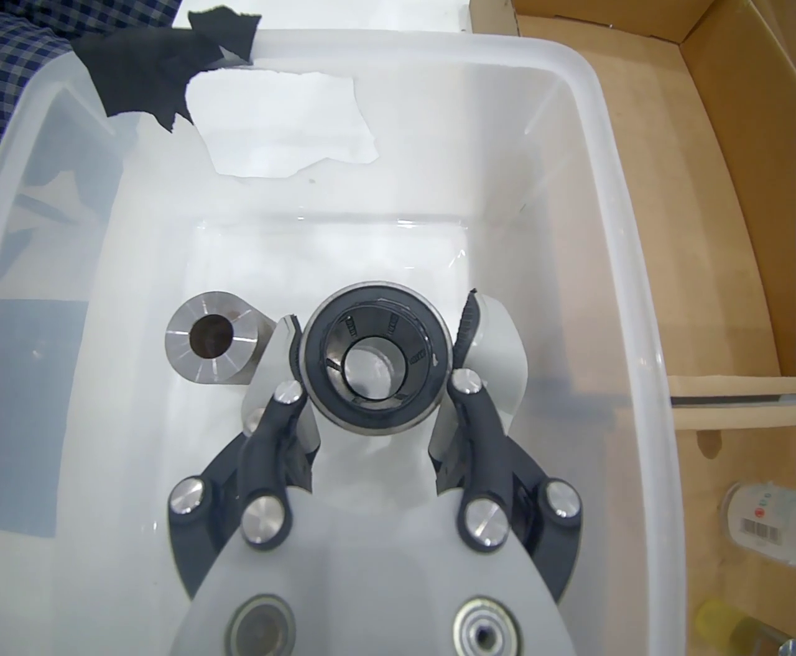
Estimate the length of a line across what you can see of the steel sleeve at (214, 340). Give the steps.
Real size ≈ 3.8 cm
Edges: (195, 382), (235, 296)
Size in pixels = √((235 - 195)² + (382 - 296)²) = 95 px
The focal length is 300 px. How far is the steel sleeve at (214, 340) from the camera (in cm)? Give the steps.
Distance = focal length · real size / size in pixels = 300 · 3.8 / 95 = 12.0 cm
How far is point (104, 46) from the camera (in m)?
0.09
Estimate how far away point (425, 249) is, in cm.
18.6
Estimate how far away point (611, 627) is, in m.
0.07
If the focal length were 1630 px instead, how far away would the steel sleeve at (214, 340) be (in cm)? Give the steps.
Distance = focal length · real size / size in pixels = 1630 · 3.8 / 95 = 65.2 cm
